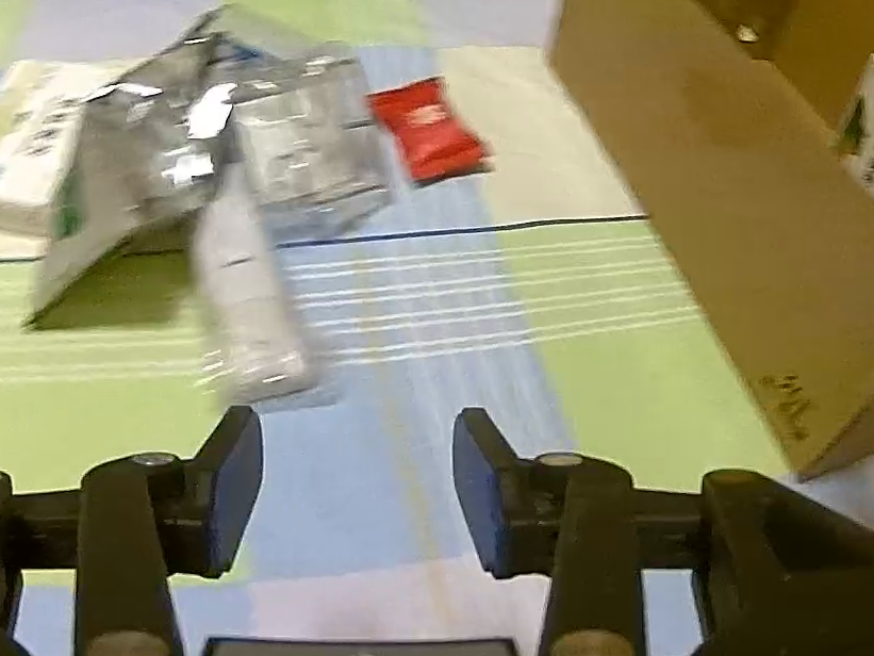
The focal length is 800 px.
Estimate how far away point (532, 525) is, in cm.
10.0
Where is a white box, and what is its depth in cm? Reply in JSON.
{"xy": [11, 162], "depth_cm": 38.5}
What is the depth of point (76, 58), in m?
0.492
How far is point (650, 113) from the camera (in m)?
0.416
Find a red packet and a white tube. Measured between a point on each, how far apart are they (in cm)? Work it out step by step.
Red packet: at (431, 135), depth ≈ 44.5 cm
White tube: at (250, 290), depth ≈ 35.5 cm
Gap in the image plane ≈ 11.9 cm
Depth gap = 44.5 - 35.5 = 9.0 cm
Distance = √(gap in the image plane² + depth gap²) = √(11.9² + 9.0²) = 14.9 cm
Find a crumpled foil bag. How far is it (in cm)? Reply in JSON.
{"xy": [133, 162], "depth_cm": 36.9}
